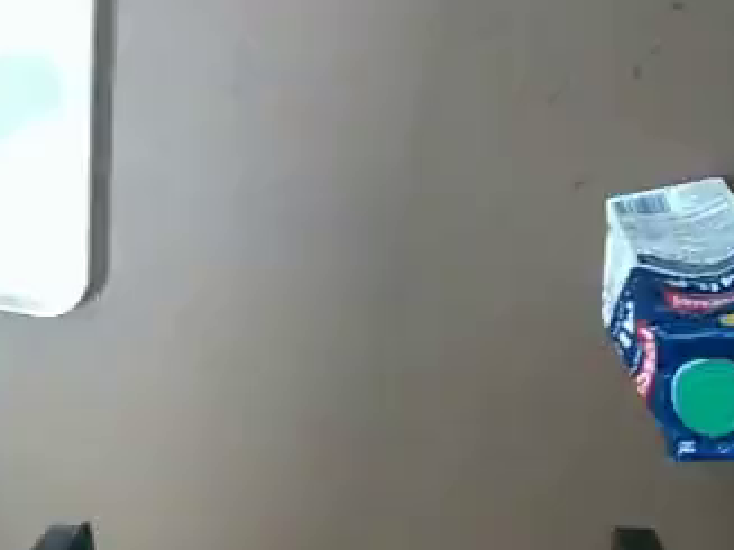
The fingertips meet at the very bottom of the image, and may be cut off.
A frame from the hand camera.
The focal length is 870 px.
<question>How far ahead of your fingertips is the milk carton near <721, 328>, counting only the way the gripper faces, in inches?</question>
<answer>8.1</answer>
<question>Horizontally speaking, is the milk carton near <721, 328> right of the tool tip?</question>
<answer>Yep</answer>
